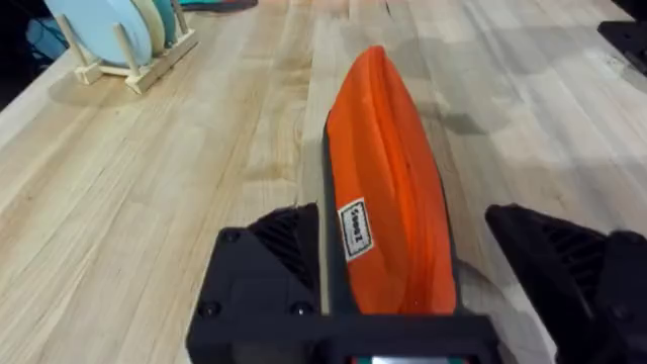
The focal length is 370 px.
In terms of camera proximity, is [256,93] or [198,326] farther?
[256,93]

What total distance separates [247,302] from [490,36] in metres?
0.515

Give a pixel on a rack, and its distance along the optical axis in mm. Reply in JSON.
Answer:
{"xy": [131, 66], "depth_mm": 391}

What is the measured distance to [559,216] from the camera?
0.920 ft

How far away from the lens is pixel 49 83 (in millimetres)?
417

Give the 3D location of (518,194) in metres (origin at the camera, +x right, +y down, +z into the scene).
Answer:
(0.159, 0.007, 0.297)

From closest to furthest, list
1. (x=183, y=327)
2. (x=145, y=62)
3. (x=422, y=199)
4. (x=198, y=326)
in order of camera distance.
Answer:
(x=198, y=326), (x=422, y=199), (x=183, y=327), (x=145, y=62)

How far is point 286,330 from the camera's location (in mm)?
83

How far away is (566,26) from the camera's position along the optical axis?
1.662ft

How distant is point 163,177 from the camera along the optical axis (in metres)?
0.312

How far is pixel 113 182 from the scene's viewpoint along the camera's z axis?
30.9 cm

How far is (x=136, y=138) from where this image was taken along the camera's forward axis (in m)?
0.349

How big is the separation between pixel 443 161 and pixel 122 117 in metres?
0.315

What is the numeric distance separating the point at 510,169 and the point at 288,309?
286mm

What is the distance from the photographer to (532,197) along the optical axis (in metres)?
0.294

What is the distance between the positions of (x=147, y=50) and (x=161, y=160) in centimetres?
14.0

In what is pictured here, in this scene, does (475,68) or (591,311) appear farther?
(475,68)

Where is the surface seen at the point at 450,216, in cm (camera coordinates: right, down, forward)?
(9.9, 2.4, 28.2)
